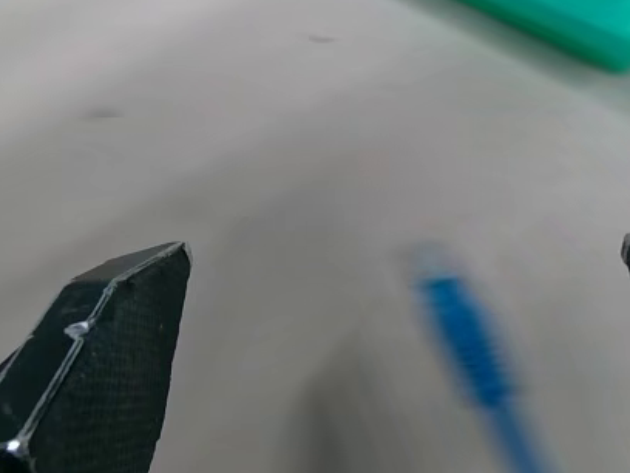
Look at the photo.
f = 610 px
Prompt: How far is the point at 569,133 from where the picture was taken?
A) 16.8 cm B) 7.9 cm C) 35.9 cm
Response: A

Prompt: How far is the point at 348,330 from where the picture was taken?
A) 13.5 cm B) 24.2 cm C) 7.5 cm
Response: A

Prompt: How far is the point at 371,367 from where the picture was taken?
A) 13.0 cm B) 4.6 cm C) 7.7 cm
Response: A

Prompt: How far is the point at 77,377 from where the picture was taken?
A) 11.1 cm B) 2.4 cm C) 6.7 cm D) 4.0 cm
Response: C

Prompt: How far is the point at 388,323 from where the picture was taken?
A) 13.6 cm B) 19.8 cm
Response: A

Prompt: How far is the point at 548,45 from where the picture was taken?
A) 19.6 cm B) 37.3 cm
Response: A

